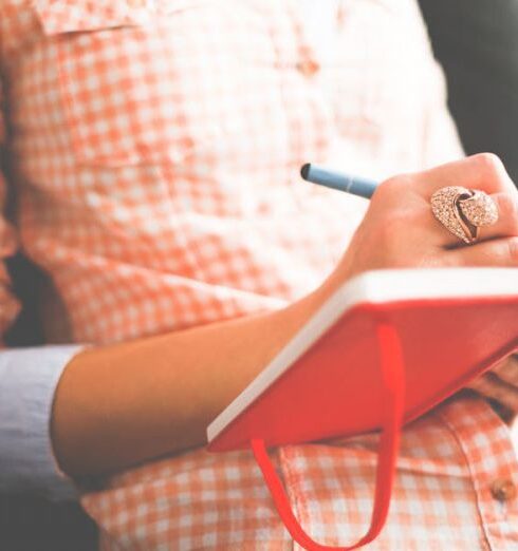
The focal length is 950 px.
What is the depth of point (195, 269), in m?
0.521
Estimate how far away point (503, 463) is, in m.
0.474
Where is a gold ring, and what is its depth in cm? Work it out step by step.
Position in the image: (463, 211)
Opposite edges: (430, 200), (495, 222)
Size in the image = √((495 - 430)² + (222 - 200)²) = 69 px
True size ≈ 2.9 cm
Distance = focal length · true size / size in the image = 950 · 2.9 / 69 = 39.9 cm
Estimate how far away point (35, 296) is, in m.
0.592
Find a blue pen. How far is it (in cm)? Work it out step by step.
Position in the image: (338, 181)
Opposite edges: (300, 170), (373, 190)
Size in the image = √((373 - 300)² + (190 - 170)²) = 76 px
True size ≈ 3.8 cm
Distance = focal length · true size / size in the image = 950 · 3.8 / 76 = 47.5 cm
